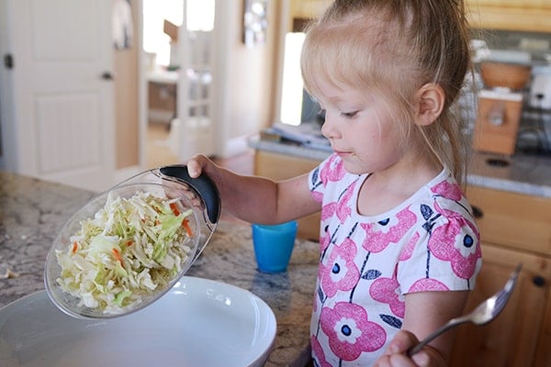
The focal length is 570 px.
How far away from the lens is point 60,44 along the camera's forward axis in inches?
144

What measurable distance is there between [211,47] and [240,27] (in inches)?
16.1

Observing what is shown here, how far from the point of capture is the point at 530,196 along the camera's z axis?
5.65 ft

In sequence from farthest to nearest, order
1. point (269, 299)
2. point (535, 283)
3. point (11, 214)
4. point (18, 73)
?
point (18, 73) > point (535, 283) > point (11, 214) > point (269, 299)

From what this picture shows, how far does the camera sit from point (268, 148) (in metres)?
2.09

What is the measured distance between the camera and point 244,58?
6.00m

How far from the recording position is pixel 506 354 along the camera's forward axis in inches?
69.2

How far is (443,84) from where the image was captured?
0.76 meters

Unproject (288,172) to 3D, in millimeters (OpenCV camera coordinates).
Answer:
(49, -42, 2086)

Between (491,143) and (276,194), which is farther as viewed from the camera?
(491,143)

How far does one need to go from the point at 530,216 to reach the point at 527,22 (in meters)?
0.74

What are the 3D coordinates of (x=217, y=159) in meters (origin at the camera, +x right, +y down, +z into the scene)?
(-0.60, -0.25, 5.89)

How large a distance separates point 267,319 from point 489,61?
1.85 meters

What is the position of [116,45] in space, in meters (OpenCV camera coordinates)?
(-1.20, -1.04, 4.29)

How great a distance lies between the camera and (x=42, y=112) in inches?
144

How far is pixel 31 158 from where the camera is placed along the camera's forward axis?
3.61 metres

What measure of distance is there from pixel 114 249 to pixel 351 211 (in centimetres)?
37

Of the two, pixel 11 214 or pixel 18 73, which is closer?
pixel 11 214

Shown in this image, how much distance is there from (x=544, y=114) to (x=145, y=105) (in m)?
3.28

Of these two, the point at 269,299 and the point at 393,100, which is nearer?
the point at 393,100

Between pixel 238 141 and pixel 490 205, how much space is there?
4.57 m

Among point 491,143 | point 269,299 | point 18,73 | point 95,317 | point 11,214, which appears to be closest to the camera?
point 95,317

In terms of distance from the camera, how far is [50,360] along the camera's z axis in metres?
0.73
